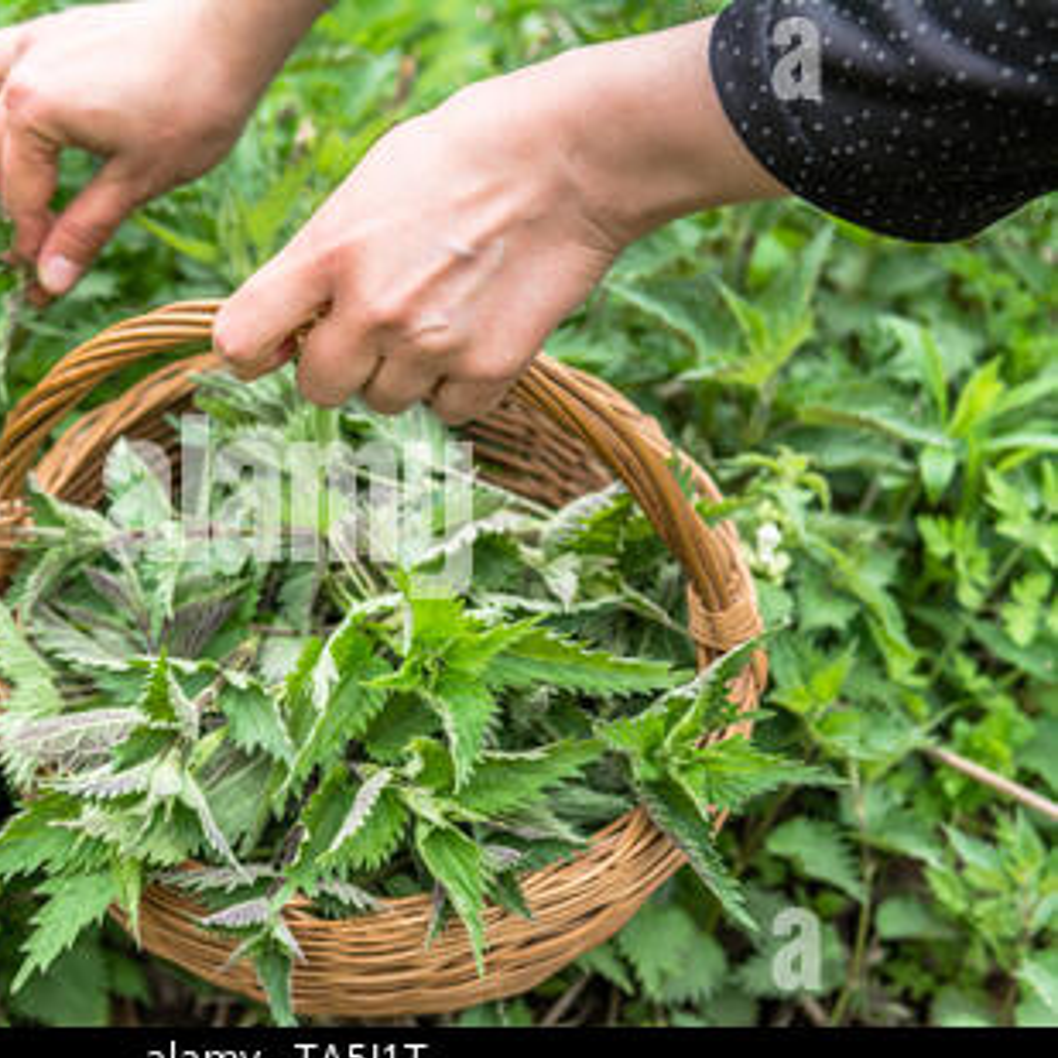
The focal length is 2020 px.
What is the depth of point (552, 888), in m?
0.761
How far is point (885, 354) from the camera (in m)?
1.045
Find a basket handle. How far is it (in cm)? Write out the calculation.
Location: (539, 392)
Edges: (11, 412), (731, 529)
Apparent span = sqrt((731 - 11)^2 + (529 - 412)^2) = 729 px
Real span ≈ 28.3 cm
Distance = focal length * real span / apparent span = 2020 * 28.3 / 729 = 78.4 cm
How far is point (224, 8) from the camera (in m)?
0.822
